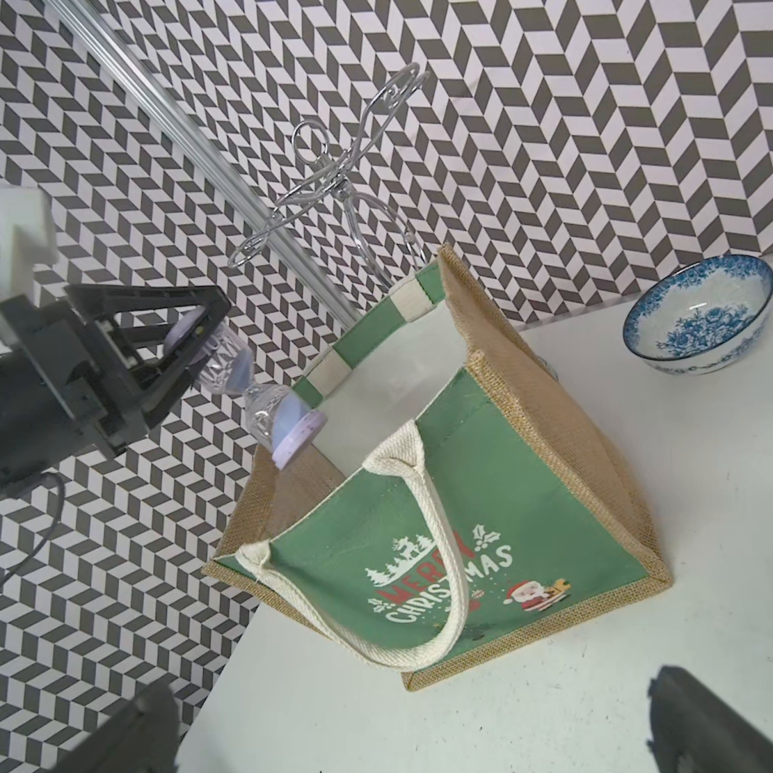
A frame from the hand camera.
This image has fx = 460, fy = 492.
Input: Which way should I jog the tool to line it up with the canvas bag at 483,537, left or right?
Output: right
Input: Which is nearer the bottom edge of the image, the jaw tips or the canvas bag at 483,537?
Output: the jaw tips
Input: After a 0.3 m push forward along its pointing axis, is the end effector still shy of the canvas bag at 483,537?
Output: no
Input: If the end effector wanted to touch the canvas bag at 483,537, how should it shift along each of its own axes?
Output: right 0.064 m, then down 0.109 m, then forward 0.191 m
